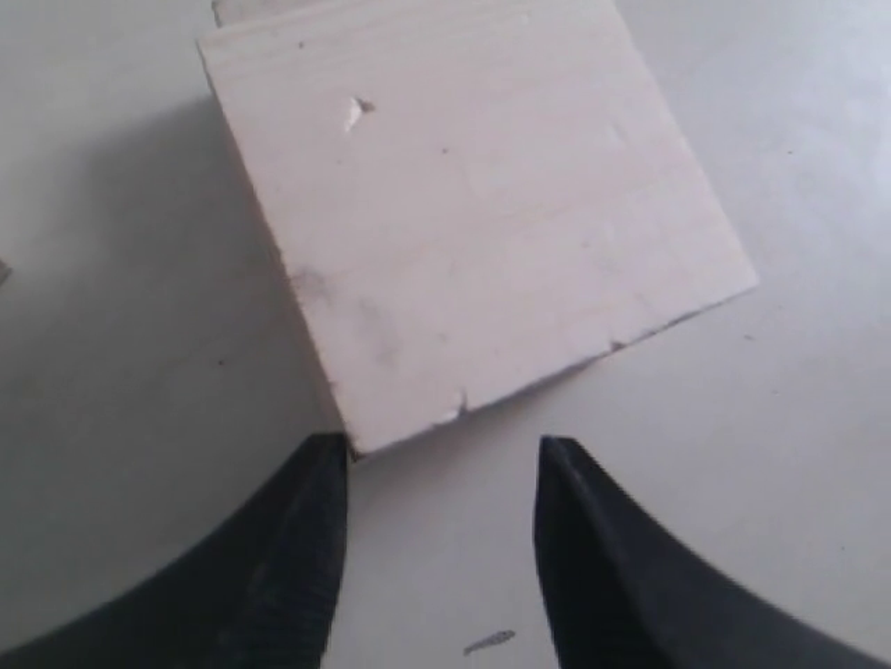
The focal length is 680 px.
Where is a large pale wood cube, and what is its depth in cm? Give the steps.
Pixel: (490, 208)
Edges: (277, 250), (656, 88)
Size in the image = √((656 - 277)² + (250 - 88)²) = 412 px
Actual size ≈ 8.1 cm
Distance from the camera = focal length × actual size / size in the image = 680 × 8.1 / 412 = 13.4 cm
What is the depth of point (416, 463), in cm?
18.5
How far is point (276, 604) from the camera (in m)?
0.073
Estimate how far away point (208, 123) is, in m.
0.201
